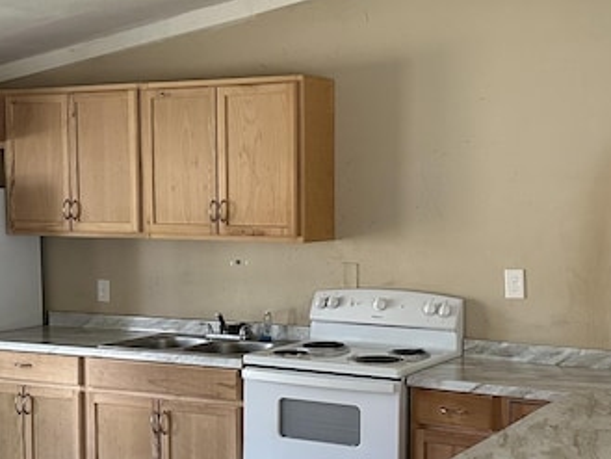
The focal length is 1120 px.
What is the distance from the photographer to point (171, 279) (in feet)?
17.8

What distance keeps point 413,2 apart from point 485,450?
2.42m

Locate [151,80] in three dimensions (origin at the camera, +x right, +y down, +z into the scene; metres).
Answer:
(-0.74, -0.71, 5.38)

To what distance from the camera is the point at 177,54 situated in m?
5.29

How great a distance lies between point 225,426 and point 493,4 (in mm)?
2043

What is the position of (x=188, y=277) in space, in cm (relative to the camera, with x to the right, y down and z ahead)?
(-56, 23, 537)

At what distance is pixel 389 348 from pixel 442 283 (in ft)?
1.16

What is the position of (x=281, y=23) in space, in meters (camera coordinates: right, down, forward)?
(-0.11, -0.92, 5.01)

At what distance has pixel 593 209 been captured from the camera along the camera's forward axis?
4.34m

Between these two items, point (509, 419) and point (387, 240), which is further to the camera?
point (387, 240)

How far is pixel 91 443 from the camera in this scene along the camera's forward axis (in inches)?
198

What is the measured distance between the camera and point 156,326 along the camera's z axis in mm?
5453

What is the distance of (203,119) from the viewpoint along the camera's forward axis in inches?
193

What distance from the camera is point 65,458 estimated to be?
509 centimetres

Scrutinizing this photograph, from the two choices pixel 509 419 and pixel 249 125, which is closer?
pixel 509 419

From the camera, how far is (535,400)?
3916mm

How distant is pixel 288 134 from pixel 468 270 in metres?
0.94

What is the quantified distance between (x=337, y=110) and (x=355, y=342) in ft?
3.34

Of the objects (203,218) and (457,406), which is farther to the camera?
(203,218)

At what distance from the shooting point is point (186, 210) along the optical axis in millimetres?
4978

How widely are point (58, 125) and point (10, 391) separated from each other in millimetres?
1268
